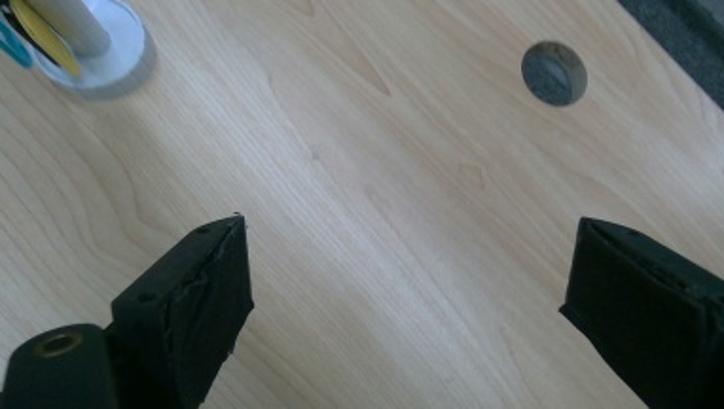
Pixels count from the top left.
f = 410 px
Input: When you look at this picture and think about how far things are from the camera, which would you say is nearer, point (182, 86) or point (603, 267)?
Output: point (603, 267)
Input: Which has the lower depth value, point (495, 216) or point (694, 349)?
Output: point (694, 349)
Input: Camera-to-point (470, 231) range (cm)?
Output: approx. 25 cm
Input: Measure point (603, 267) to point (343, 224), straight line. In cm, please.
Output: approx. 17 cm
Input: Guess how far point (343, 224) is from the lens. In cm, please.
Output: approx. 24 cm
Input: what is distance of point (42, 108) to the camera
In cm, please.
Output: approx. 23 cm
